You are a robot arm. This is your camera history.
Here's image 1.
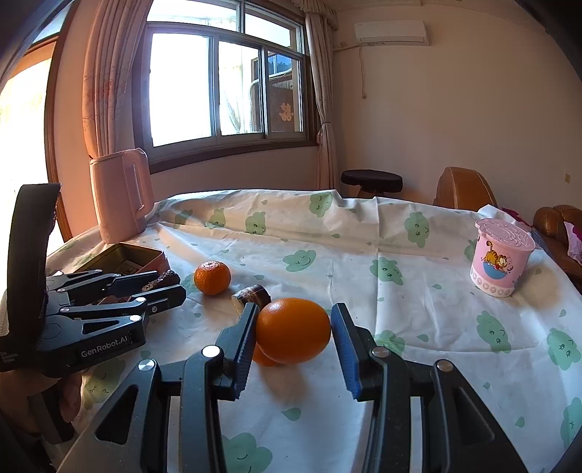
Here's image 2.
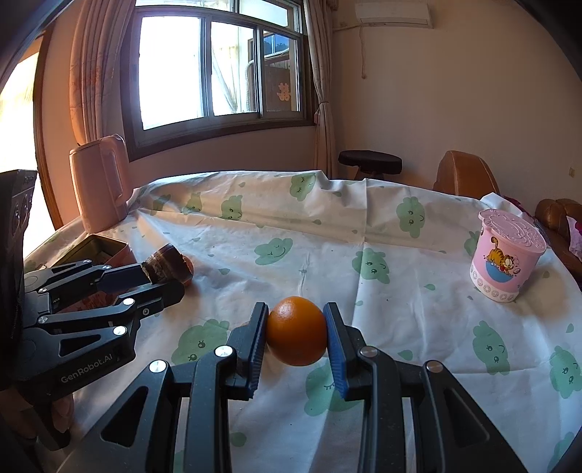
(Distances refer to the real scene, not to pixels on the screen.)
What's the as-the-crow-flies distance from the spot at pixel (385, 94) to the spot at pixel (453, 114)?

72.8 cm

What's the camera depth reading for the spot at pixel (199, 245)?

30.2 cm

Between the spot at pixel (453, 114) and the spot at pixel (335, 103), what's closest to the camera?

the spot at pixel (453, 114)

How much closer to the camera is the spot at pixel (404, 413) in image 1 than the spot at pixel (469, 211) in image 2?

22.2 cm

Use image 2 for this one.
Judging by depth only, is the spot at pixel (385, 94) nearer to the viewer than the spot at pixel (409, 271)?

no

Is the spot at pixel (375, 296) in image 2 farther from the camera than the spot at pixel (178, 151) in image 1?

no

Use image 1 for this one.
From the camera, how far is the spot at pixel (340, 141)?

231.2 cm

